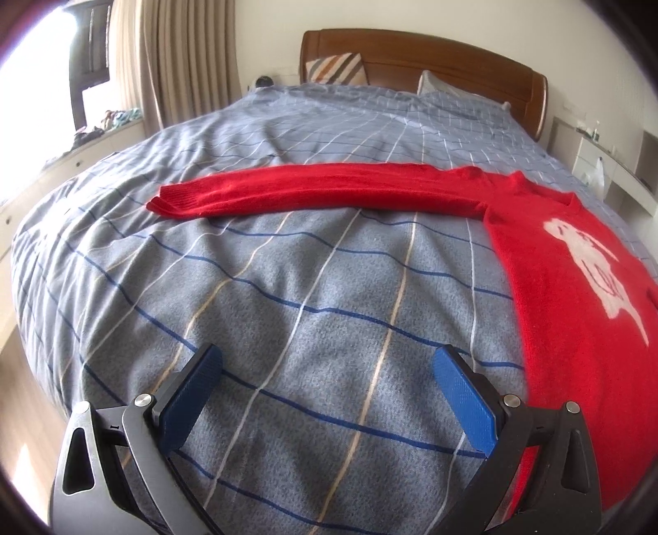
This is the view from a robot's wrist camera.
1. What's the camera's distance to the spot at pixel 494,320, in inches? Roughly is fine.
5 in.
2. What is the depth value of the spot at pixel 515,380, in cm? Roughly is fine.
The spot at pixel 515,380 sits about 10 cm away.
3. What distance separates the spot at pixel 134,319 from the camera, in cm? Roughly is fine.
Its depth is about 11 cm.
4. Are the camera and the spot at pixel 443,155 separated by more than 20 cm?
Yes.
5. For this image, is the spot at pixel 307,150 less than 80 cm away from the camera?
Yes.
